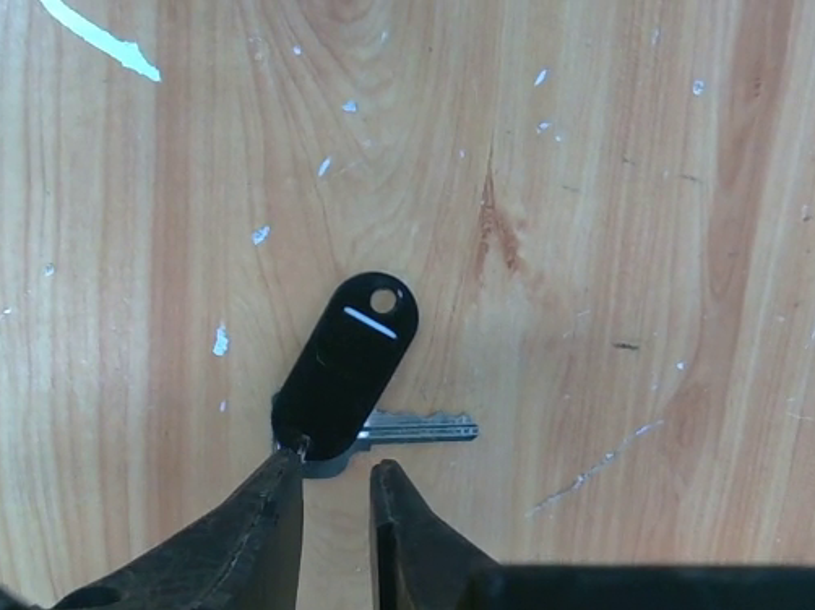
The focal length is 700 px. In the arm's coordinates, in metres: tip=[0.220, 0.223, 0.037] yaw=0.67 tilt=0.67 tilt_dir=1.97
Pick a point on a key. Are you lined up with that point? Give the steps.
Key: at (390, 429)
Spot straight below the gripper: (320, 441)
Error right in the picture ~ 0.018 m
Error up in the picture ~ 0.001 m
Picture right, in the arm's axes = (cos(yaw), sin(yaw)) = (cos(0.67), sin(0.67)) = (0.784, 0.621)
Picture up, in the arm's axes = (-sin(yaw), cos(yaw)) = (-0.621, 0.784)
Move = error right * picture right + error up * picture up = 0.018 * (0.784, 0.621) + 0.001 * (-0.621, 0.784) = (0.013, 0.012) m
New position = tip + move = (0.220, 0.223) + (0.013, 0.012) = (0.233, 0.235) m
Distance to move = sqrt(0.013**2 + 0.012**2) = 0.018 m
Lined up (within 0.02 m)? 0.018 < 0.02, so yes
